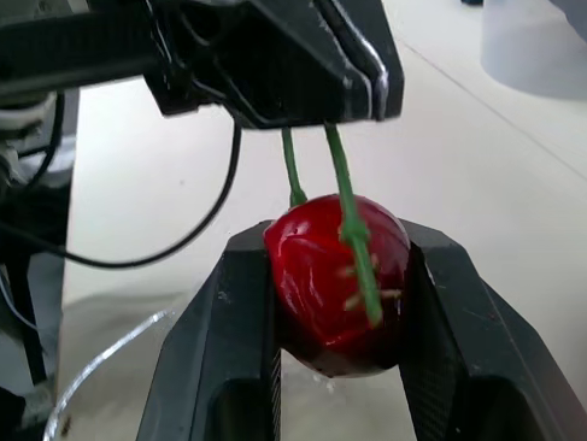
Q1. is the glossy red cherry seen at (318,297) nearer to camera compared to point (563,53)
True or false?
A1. true

